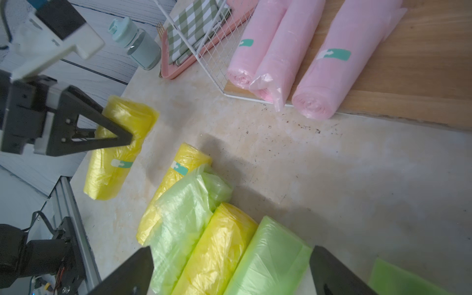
1. Shove the yellow roll near 210,267 away from the pale pink cylindrical roll near 366,21: does it go right or left in this picture?
Left
2. In image pixels, stepping by dx = x of the pale pink cylindrical roll near 366,21 minus x of the yellow roll near 210,267 moves you which way, left or right?
Right
3. Rotate this image 180 degrees: would the pale pink cylindrical roll near 366,21 then appear lower than the yellow roll near 210,267?
Yes
